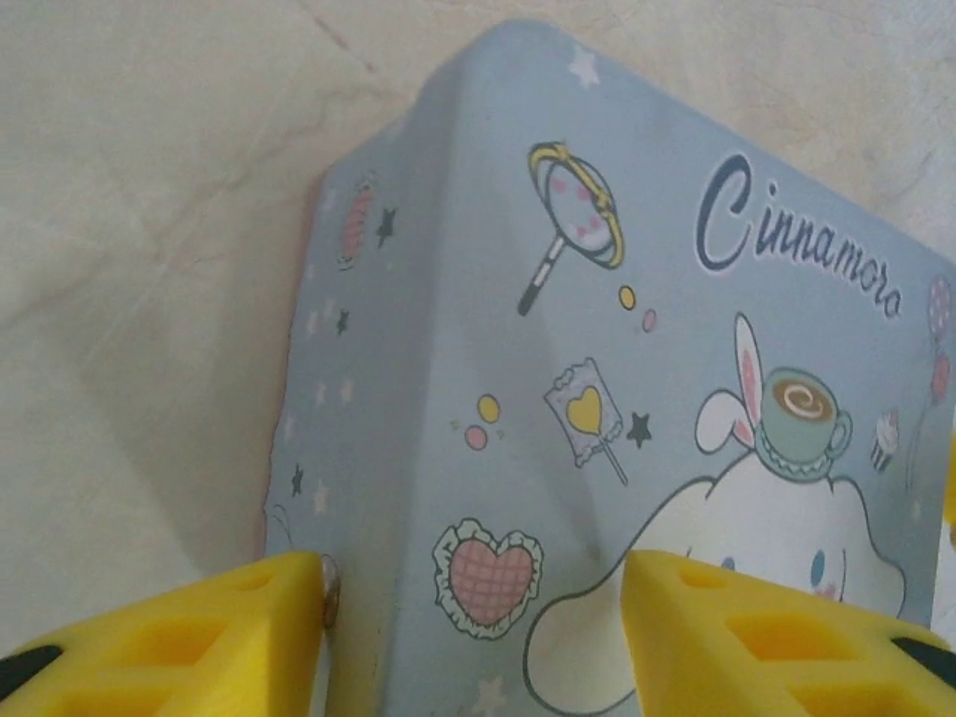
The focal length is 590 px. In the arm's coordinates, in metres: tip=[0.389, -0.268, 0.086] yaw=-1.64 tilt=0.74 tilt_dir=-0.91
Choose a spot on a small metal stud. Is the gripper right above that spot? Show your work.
Small metal stud: pixel (329, 587)
Spot straight below the gripper: (474, 582)
Error right in the picture ~ -0.020 m
Error up in the picture ~ 0.000 m
Picture right, in the arm's axes = (cos(yaw), sin(yaw)) = (cos(-1.64), sin(-1.64)) = (-0.069, -0.998)
Picture up, in the arm's axes = (-sin(yaw), cos(yaw)) = (0.998, -0.069)
Move = error right * picture right + error up * picture up = -0.020 * (-0.069, -0.998) + 0.000 * (0.998, -0.069) = (0.001, 0.020) m
Target = tip + move = (0.389, -0.268) + (0.001, 0.020) = (0.390, -0.248) m
Length of the move = sqrt(0.001**2 + 0.020**2) = 0.02002 m
Lined up (within 0.02 m)? 0.02002 >= 0.02, so no
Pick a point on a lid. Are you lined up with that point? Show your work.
Lid: pixel (598, 374)
Spot straight below the gripper: (474, 582)
Error right in the picture ~ 0.015 m
Error up in the picture ~ 0.032 m
Picture right, in the arm's axes = (cos(yaw), sin(yaw)) = (cos(-1.64), sin(-1.64)) = (-0.069, -0.998)
Picture up, in the arm's axes = (-sin(yaw), cos(yaw)) = (0.998, -0.069)
Move = error right * picture right + error up * picture up = 0.015 * (-0.069, -0.998) + 0.032 * (0.998, -0.069) = (0.031, -0.017) m
Target = tip + move = (0.389, -0.268) + (0.031, -0.017) = (0.420, -0.285) m
Length of the move = sqrt(0.031**2 + (-0.017)**2) = 0.035 m
Lined up (within 0.02 m)? 0.035 >= 0.02, so no
